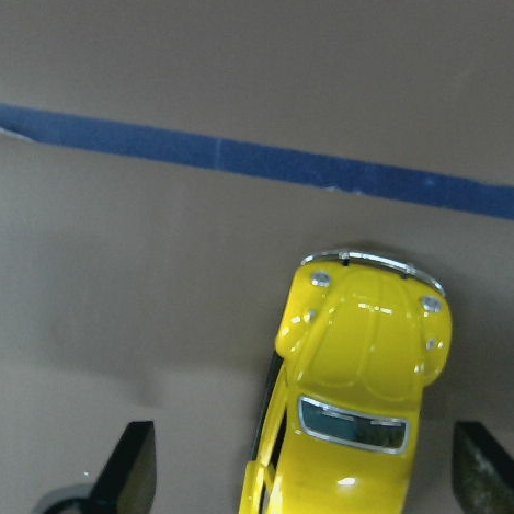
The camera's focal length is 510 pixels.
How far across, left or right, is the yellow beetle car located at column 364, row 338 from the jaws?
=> Right by 1.4 cm
